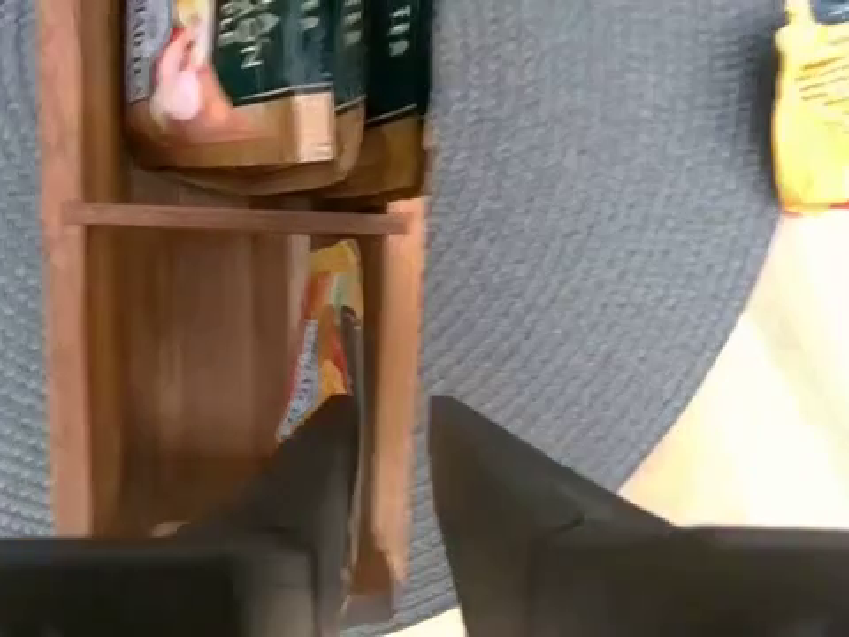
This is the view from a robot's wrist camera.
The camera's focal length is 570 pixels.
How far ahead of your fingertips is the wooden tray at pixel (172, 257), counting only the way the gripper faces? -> 56 mm
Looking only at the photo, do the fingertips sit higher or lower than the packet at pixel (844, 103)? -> lower
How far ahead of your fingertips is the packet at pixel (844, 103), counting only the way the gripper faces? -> 87 mm
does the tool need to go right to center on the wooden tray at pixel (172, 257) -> no
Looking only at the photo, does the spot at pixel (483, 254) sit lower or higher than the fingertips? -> higher
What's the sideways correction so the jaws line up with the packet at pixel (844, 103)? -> 140 mm to the right
